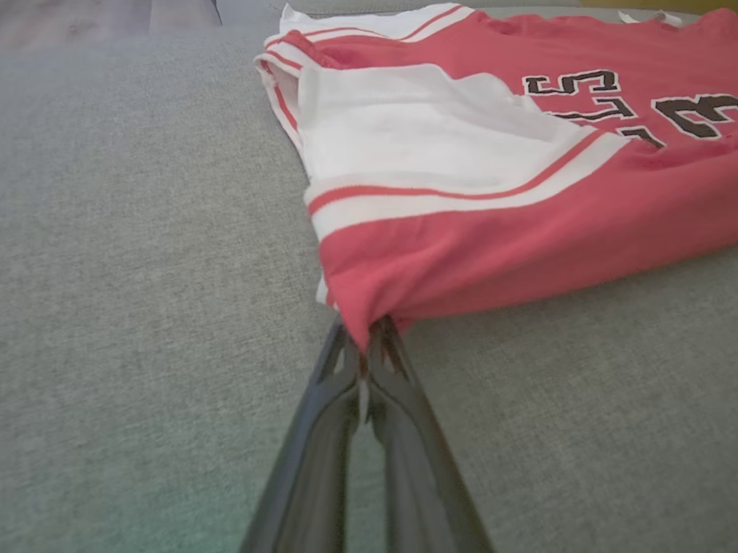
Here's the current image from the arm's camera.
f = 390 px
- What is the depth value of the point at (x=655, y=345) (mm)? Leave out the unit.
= 122
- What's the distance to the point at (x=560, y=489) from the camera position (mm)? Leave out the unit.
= 93
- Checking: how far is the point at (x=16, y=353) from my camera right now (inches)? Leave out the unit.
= 4.2
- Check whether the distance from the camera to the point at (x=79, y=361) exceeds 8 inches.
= No.
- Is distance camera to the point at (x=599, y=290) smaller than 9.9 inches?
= Yes.
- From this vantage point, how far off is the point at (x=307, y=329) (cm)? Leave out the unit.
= 11.8
